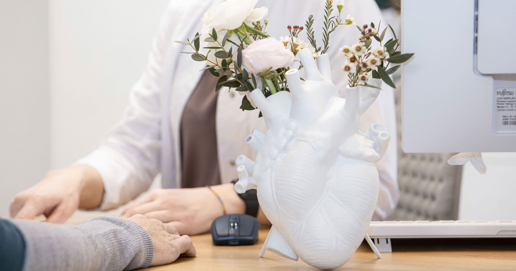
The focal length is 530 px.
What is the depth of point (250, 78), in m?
0.615
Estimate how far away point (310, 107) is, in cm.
57.9
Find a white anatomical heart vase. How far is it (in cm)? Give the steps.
Location: (315, 166)
Opposite edges: (309, 50), (317, 267)
Span in pixels = √((317 − 309)² + (267 − 50)²) = 217 px
Actual span ≈ 23.3 cm
Distance = focal length × actual span / span in pixels = 530 × 23.3 / 217 = 56.9 cm
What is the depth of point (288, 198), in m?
0.552
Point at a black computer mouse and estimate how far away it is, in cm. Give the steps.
Location: (235, 229)
Opposite edges: (211, 231), (259, 227)
Span in pixels = √((259 − 211)² + (231 − 227)²) = 48 px
Actual span ≈ 7.1 cm
Distance = focal length × actual span / span in pixels = 530 × 7.1 / 48 = 78.4 cm
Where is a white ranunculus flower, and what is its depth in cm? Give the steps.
Location: (265, 55)
Opposite edges: (233, 59), (293, 53)
Span in pixels = √((293 − 233)² + (59 − 53)²) = 60 px
Actual span ≈ 6.6 cm
Distance = focal length × actual span / span in pixels = 530 × 6.6 / 60 = 58.3 cm
